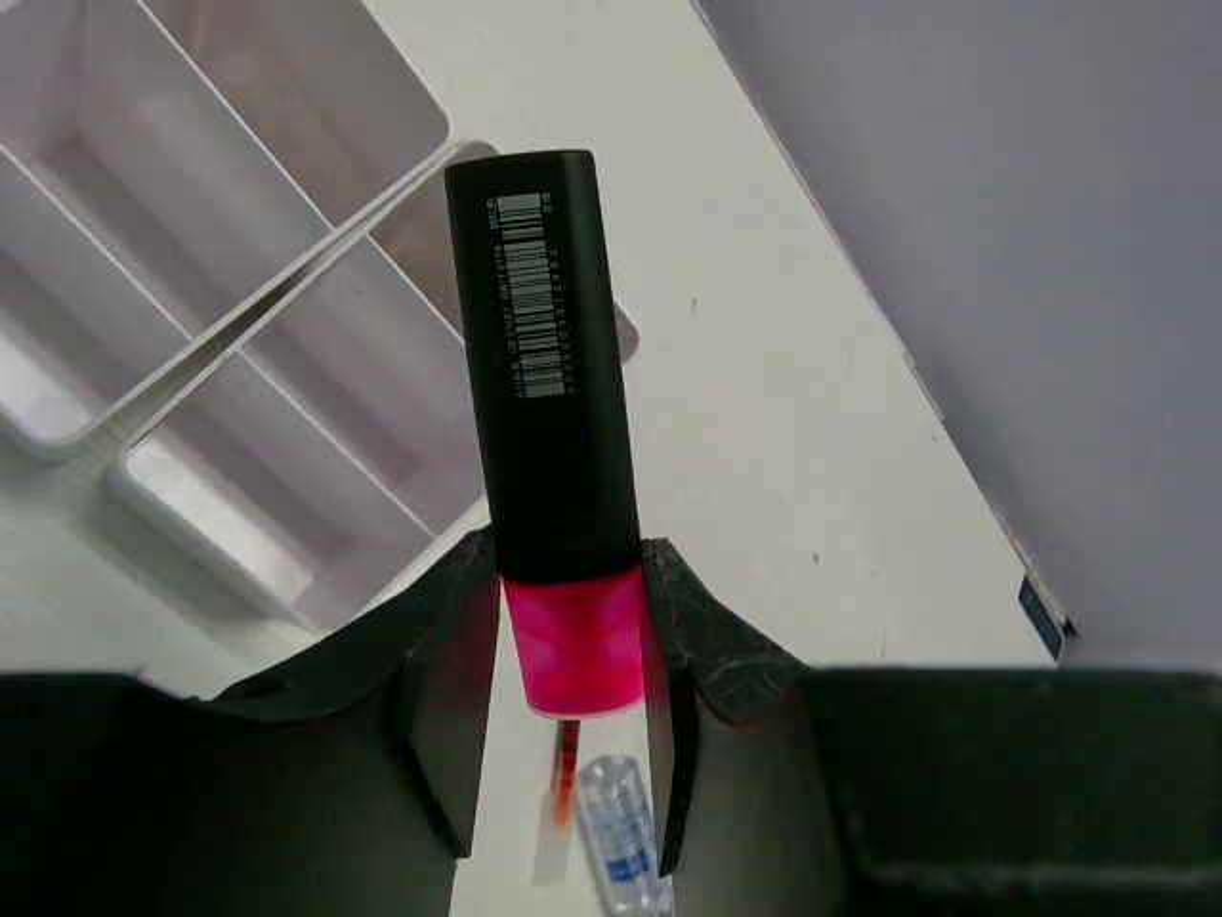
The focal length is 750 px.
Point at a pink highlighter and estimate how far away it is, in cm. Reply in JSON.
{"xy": [524, 211], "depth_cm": 11.5}
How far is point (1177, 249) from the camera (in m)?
0.505
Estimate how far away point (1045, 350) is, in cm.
61.2
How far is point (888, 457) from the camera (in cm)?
61.7
